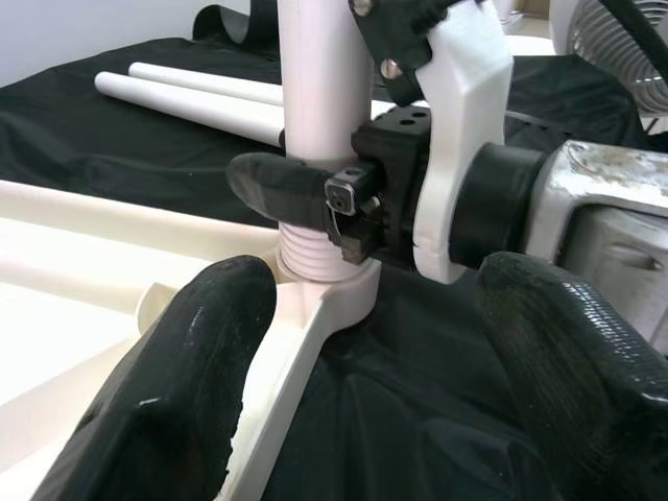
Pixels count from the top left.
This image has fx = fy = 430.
Point (563, 243) is how far from the camera?
A: 7.0 inches
B: 4.9 inches
-> B
Point (212, 243) is how far from the camera?
A: 4.2 inches
B: 2.0 inches
C: 8.9 inches
-> C
Point (292, 71) is how far from the camera?
A: 6.7 inches
B: 10.2 inches
C: 15.7 inches
-> A
Point (547, 443) is how far from the camera?
A: 4.4 inches
B: 2.7 inches
-> B
